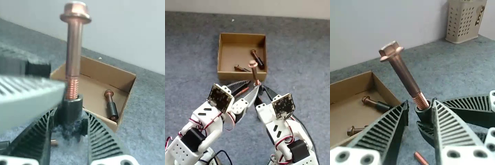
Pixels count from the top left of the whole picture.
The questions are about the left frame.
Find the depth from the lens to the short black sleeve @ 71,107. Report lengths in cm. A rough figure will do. The short black sleeve @ 71,107 has a depth from the camera of 10 centimeters.
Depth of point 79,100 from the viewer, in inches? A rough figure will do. The estimated depth of point 79,100 from the camera is 4 inches.
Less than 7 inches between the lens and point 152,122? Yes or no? No.
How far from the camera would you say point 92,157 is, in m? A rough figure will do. The range from the camera to point 92,157 is 0.08 meters.
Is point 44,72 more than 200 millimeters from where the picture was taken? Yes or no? No.
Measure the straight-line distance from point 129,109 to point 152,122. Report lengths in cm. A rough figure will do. distance from point 129,109 to point 152,122 is roughly 5 centimeters
